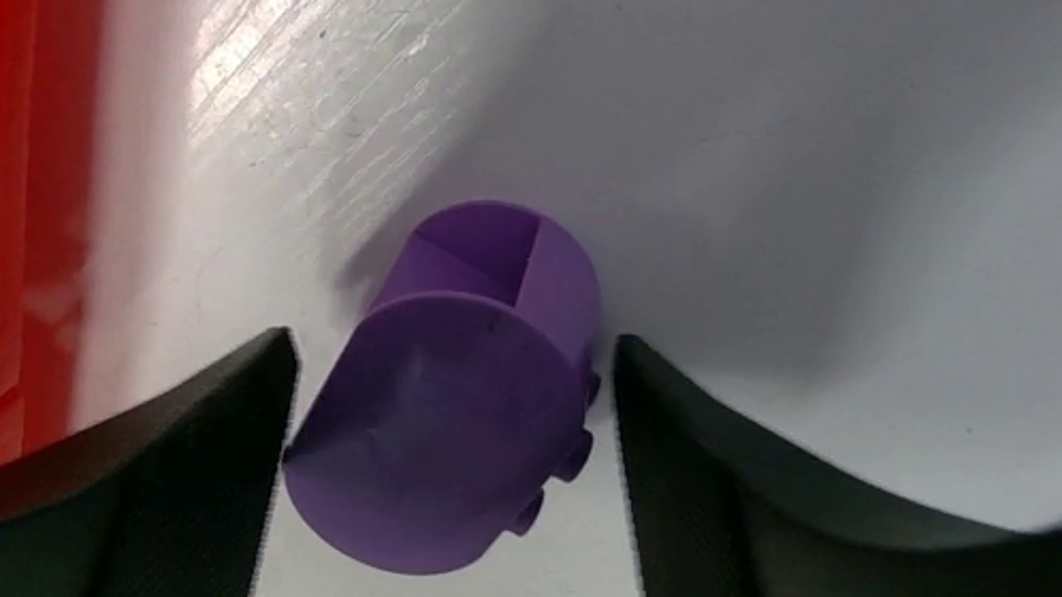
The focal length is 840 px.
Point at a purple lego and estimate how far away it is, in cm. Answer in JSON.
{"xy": [440, 423], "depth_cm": 12.6}
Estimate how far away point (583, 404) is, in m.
0.125
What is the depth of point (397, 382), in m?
0.124
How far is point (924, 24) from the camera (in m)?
0.115
